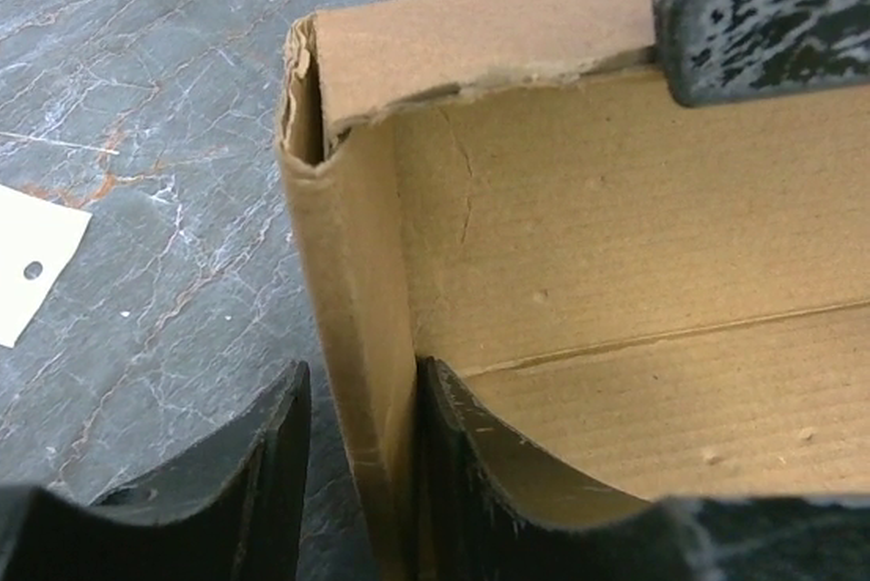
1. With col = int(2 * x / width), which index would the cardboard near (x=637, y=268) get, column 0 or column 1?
column 1
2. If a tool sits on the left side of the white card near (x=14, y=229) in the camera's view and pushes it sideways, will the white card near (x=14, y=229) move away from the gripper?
no
